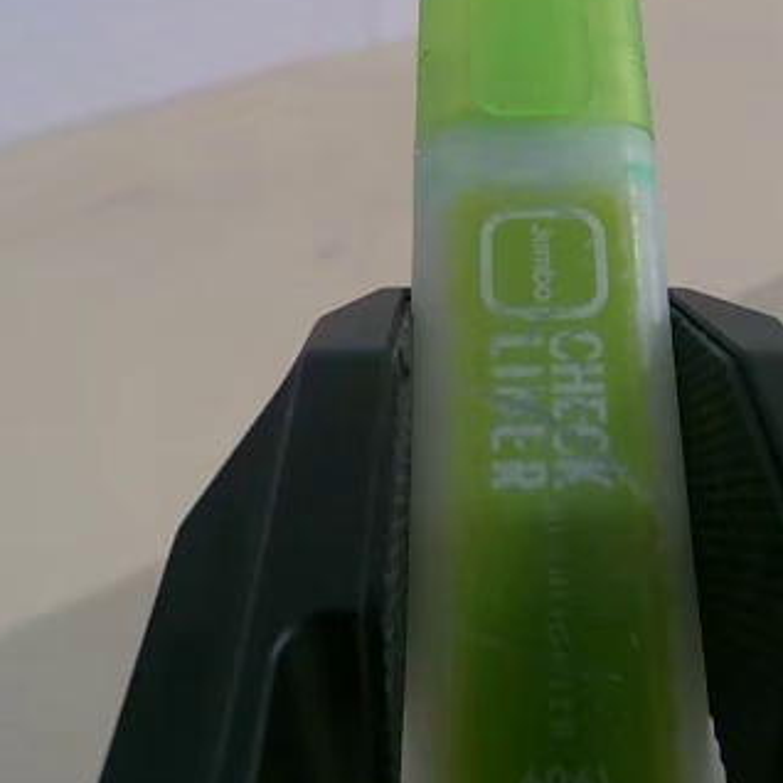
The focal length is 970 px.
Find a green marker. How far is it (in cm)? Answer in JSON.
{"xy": [555, 688], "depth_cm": 7.4}
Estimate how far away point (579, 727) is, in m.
0.07
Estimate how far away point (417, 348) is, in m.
0.09
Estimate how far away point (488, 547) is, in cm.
7.8
